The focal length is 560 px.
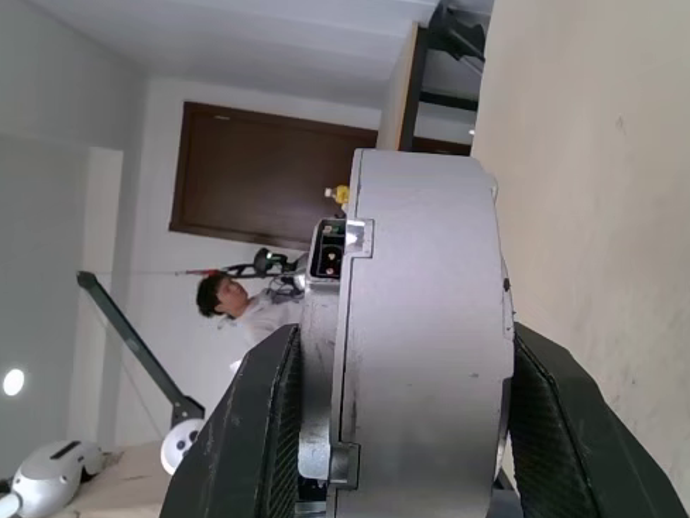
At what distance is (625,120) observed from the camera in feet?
1.04

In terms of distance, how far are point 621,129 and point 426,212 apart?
0.28m

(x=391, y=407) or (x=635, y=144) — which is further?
(x=635, y=144)

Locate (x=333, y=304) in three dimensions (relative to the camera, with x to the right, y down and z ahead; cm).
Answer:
(-0.2, 0.7, 9.2)

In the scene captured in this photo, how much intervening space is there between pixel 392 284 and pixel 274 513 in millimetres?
37

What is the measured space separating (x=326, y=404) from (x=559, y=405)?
0.04 m

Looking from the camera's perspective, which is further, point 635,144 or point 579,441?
point 635,144

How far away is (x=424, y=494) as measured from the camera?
85 millimetres

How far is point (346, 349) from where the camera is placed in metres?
0.08

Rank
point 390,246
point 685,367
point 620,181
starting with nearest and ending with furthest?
point 390,246 → point 685,367 → point 620,181

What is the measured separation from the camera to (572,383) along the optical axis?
78 millimetres

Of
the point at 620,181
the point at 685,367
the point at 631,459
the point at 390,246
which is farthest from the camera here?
the point at 620,181

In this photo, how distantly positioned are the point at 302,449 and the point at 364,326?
0.02m

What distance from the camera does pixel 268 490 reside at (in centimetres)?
6.7

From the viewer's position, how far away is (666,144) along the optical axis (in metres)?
0.27

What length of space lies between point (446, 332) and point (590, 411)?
0.071 ft

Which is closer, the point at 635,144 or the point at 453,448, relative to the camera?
the point at 453,448

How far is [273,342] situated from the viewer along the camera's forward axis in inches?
3.57

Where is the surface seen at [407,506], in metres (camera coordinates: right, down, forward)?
(0.010, 0.038, 0.086)

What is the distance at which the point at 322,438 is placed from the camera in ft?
0.30

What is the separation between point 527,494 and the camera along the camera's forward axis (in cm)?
8.5

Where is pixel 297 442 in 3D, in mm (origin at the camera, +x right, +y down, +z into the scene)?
(-7, 29, 88)
